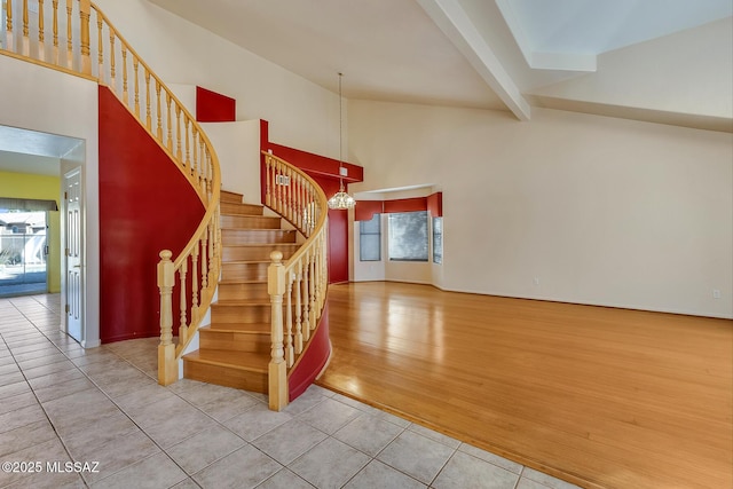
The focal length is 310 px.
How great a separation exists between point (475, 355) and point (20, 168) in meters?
9.44

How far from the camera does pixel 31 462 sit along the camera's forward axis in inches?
67.1

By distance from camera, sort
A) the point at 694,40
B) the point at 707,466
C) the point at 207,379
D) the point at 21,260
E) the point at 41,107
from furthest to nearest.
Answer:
the point at 21,260 > the point at 694,40 > the point at 41,107 > the point at 207,379 > the point at 707,466

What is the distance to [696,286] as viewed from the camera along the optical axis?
4855 millimetres

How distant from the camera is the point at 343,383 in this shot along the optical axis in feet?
8.76

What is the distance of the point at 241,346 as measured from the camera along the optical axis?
287 cm

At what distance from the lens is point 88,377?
2738mm

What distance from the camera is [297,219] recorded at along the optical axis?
16.8 ft

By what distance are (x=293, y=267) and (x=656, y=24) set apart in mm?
5351

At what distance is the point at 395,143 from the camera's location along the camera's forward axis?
8047 mm

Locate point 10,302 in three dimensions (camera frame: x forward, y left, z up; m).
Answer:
(6.02, 6.84, -1.12)

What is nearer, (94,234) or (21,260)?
(94,234)

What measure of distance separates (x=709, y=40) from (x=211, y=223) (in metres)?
6.32

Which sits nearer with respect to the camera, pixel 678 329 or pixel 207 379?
pixel 207 379

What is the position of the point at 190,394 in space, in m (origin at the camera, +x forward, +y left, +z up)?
(2.45, 1.37, -1.17)

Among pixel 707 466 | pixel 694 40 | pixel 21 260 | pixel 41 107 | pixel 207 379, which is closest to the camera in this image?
pixel 707 466

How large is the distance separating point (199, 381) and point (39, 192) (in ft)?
26.0

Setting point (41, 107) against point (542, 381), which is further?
point (41, 107)

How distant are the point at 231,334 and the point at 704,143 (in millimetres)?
6983

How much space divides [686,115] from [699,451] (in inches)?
177

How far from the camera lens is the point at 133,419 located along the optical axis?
2.10m

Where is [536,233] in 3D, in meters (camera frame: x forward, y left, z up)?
(6.12, -3.32, 0.22)

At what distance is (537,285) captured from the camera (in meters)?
6.16
